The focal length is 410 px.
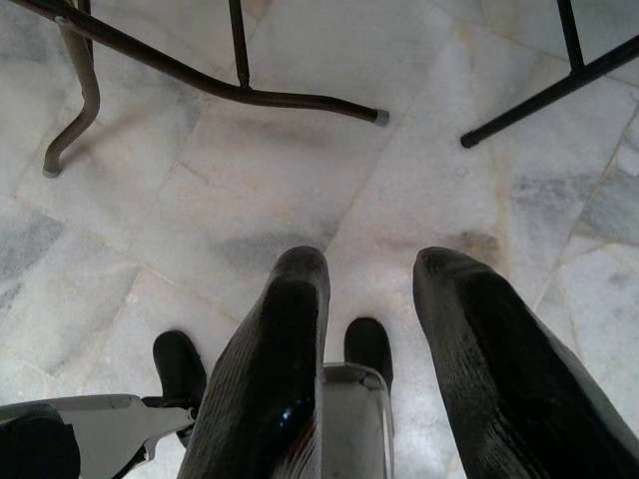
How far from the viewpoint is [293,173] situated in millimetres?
692

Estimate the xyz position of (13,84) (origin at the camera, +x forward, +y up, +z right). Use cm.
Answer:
(80.9, 31.2, -61.9)

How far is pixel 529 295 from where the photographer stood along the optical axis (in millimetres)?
630

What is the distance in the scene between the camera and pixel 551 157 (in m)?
0.645

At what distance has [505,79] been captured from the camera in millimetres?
666

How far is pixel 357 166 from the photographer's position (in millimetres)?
679

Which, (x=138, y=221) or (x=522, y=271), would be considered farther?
(x=138, y=221)

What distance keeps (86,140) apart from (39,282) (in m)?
0.278

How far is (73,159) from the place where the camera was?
0.758m

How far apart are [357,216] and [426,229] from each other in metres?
0.113

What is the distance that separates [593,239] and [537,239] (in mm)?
83

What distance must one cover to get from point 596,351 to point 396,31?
613 millimetres

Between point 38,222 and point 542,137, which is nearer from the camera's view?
point 542,137

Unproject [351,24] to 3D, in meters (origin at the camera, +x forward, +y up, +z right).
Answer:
(0.715, 0.383, 0.057)

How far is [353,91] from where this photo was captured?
0.698 metres

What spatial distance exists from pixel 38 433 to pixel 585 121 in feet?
2.637

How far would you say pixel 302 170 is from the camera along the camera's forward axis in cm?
69.0

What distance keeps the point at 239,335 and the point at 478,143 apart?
0.677 m

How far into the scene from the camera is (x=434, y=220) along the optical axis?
0.654 metres

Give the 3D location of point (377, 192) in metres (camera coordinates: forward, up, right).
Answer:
(0.670, 0.077, 0.096)
